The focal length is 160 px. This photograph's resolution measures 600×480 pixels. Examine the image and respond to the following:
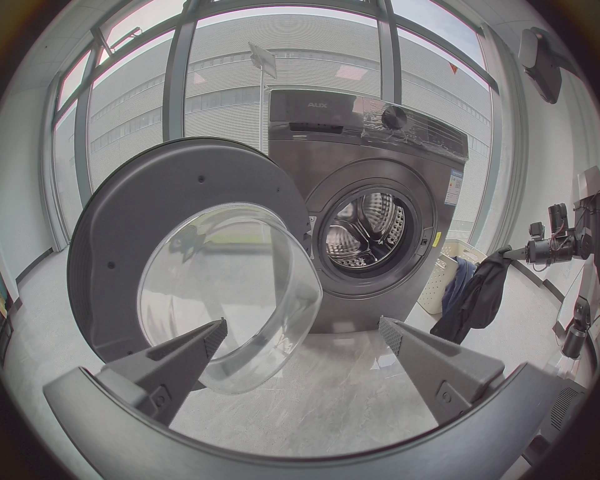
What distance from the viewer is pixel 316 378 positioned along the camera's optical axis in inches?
18.80

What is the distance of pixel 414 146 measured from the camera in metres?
0.32

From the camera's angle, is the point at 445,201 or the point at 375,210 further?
the point at 375,210

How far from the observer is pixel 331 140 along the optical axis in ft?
1.08

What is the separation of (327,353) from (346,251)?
0.48 meters

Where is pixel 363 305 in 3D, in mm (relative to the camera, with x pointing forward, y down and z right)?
(566, 253, 242)

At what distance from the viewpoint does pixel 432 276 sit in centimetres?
68.8

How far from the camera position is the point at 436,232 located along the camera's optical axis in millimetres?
436

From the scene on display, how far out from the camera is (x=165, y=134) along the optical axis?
2.497ft

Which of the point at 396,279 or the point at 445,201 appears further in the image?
the point at 396,279

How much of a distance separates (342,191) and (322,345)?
60.9 centimetres

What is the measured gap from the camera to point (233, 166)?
183 mm

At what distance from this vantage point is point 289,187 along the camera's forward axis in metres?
0.28

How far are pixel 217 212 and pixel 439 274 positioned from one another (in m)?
0.95

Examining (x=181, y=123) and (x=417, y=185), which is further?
(x=181, y=123)

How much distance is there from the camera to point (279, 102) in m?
0.29

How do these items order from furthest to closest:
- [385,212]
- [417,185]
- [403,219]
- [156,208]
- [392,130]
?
[385,212] → [403,219] → [417,185] → [392,130] → [156,208]

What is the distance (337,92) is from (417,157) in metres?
0.26

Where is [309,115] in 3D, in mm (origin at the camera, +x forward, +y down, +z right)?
(299, -272, 22)

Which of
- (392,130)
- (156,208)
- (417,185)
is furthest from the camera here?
(417,185)

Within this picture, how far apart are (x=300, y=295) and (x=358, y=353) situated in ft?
1.63

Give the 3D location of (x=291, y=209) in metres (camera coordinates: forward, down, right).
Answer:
(0.304, -0.057, -0.016)

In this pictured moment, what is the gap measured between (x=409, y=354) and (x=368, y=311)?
61.0cm
